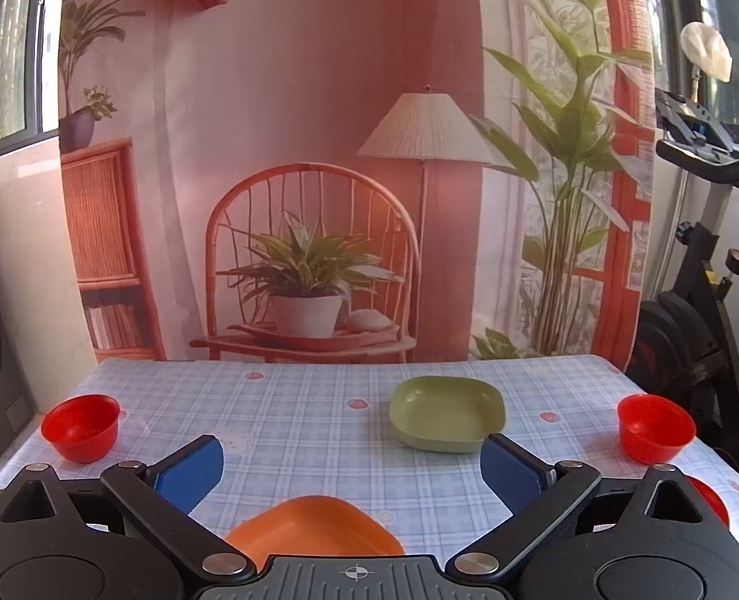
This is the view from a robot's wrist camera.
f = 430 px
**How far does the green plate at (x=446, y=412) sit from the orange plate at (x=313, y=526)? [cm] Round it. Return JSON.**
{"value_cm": 26}

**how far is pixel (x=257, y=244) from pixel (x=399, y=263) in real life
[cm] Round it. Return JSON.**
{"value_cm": 27}

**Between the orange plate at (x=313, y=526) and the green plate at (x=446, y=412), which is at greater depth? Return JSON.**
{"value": "green plate"}

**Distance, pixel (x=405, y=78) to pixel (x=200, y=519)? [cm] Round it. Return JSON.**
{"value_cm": 73}

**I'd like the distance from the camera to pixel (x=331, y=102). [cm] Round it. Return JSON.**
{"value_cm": 70}

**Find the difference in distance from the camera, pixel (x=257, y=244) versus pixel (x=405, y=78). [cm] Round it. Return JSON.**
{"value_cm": 11}

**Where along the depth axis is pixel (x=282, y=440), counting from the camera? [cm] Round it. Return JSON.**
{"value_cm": 51}

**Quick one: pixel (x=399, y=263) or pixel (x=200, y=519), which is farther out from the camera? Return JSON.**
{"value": "pixel (x=399, y=263)"}

